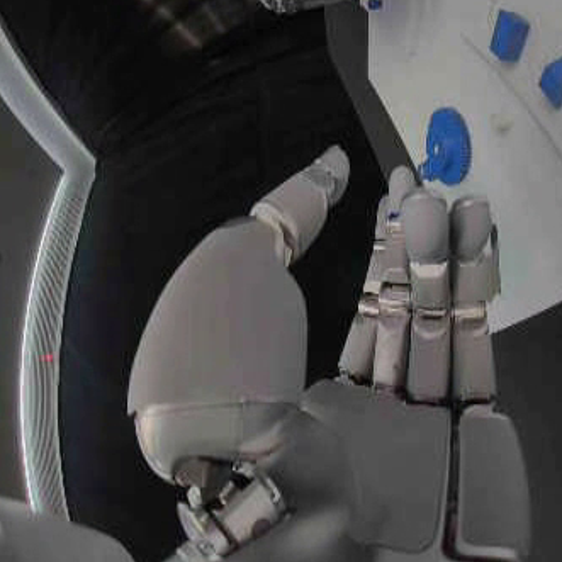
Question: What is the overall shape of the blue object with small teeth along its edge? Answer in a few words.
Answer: Round, like a disc

Question: The point at column 360, row 31 or the point at column 207, row 97, which one's closer?
Answer: The point at column 360, row 31.

Question: What's the depth to the point at column 230, row 109? Roughly is fine. Spell it out.
Answer: One hundred eleven centimetres.

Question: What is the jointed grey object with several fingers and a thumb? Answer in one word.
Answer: Hand

Question: Nearer to camera: the blue gear seen at column 450, row 148, or the point at column 228, row 104?
Answer: The blue gear seen at column 450, row 148.

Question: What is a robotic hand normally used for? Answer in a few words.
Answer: Gripping and handling objects

